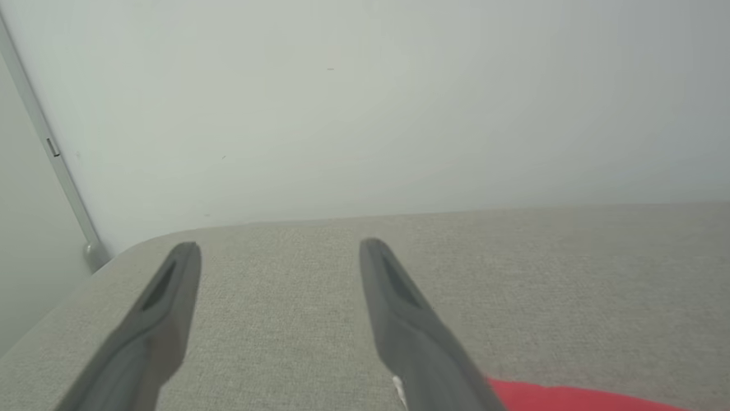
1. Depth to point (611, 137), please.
Roughly 628 millimeters from the viewpoint.
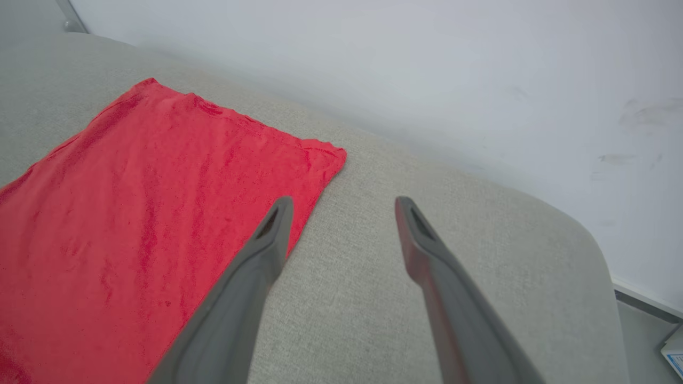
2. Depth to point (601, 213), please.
Roughly 504 millimeters from the viewpoint.
